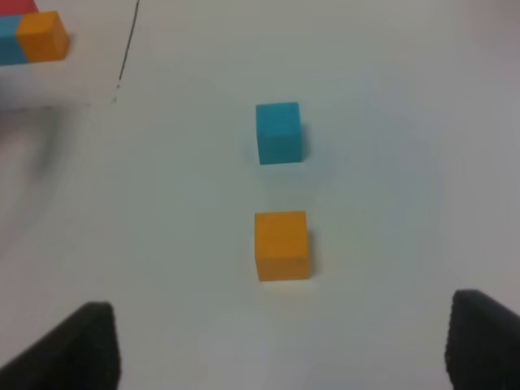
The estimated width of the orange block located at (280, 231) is 3.9 centimeters.
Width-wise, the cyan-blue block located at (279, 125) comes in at 4.0 centimeters.
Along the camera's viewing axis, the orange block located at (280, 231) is 37.1 centimeters out.
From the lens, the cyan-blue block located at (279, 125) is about 43.7 centimeters away.
